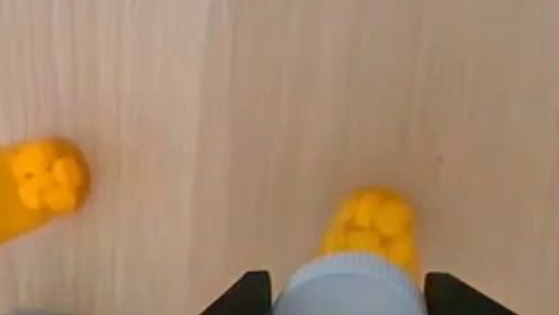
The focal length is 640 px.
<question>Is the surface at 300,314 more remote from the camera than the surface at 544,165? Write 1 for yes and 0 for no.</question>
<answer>0</answer>
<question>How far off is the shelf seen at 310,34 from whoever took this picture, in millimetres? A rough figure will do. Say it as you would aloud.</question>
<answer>one hundred fifty-four millimetres</answer>
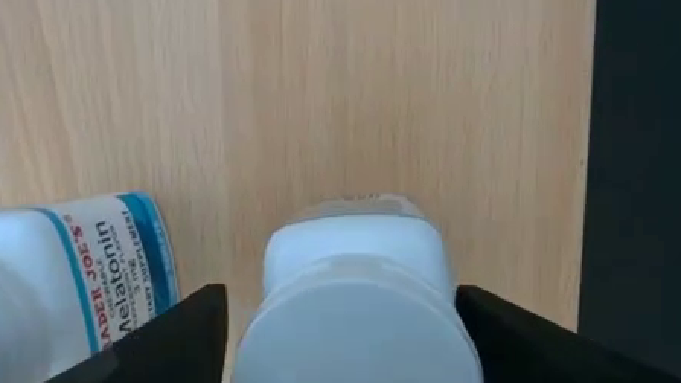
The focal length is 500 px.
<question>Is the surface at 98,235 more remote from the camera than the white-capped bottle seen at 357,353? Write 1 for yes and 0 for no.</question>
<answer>1</answer>
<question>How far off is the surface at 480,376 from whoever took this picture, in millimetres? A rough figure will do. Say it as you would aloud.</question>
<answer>seventy millimetres</answer>
